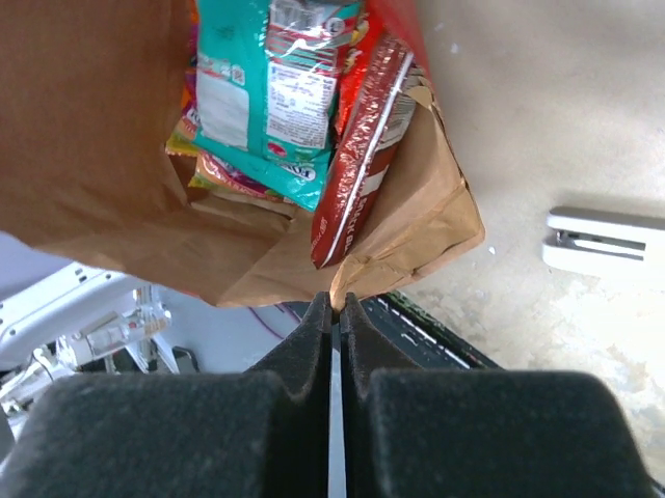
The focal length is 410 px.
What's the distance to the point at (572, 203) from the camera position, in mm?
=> Roughly 291 millimetres.
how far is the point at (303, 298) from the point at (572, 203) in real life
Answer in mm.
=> Roughly 203 millimetres.
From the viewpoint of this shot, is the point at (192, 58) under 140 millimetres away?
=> No.
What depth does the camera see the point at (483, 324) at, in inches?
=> Roughly 14.6 inches.
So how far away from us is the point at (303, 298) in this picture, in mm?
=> Roughly 249 millimetres.
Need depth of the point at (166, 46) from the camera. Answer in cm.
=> Roughly 31.8 centimetres.
